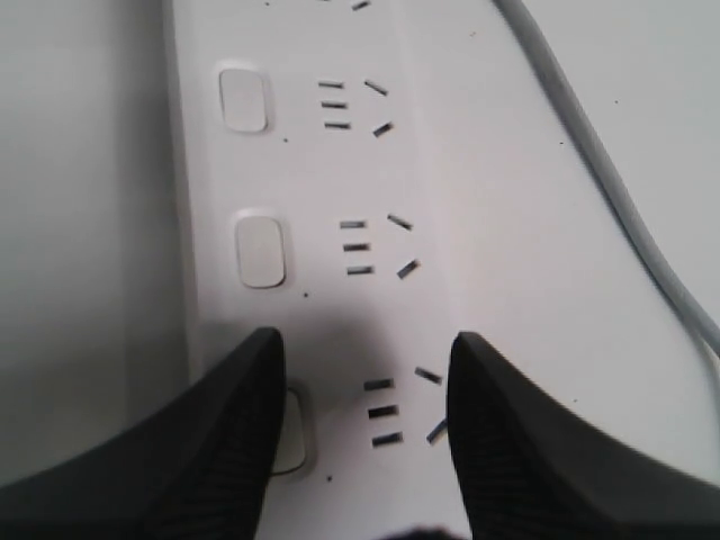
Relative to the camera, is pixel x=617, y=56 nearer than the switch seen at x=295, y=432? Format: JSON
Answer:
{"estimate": false}
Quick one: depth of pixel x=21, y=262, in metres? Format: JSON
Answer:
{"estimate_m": 0.129}
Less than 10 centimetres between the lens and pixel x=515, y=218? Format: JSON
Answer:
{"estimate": false}
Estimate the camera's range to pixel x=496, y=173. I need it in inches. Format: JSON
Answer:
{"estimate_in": 7.4}
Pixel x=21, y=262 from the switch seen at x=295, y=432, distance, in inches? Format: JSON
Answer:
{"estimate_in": 2.9}
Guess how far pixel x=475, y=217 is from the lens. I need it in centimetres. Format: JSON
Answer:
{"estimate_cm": 18.0}
